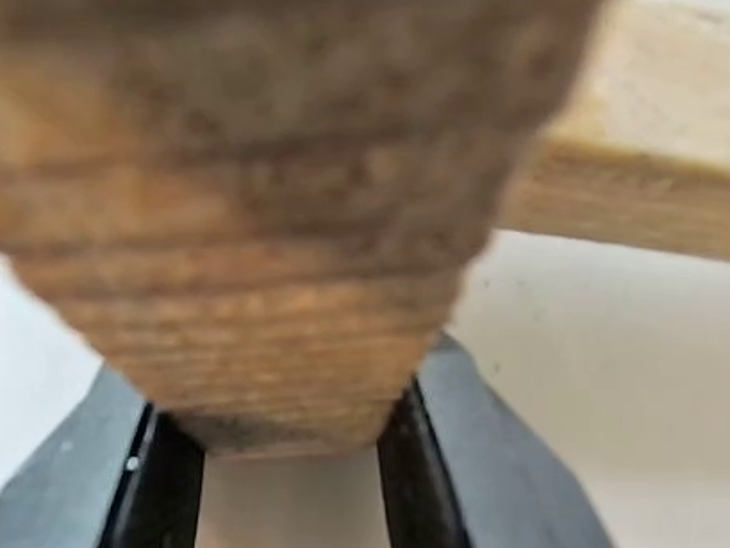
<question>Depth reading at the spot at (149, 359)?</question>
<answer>5.6 cm</answer>
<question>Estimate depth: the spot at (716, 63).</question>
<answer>8.2 cm</answer>
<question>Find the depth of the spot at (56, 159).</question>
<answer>3.6 cm</answer>
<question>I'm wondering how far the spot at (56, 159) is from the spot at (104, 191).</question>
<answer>0.4 cm</answer>
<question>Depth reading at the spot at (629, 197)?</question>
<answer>7.7 cm</answer>
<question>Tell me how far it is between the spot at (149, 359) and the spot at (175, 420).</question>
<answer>1.5 cm</answer>
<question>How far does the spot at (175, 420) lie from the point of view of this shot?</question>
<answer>6.8 cm</answer>
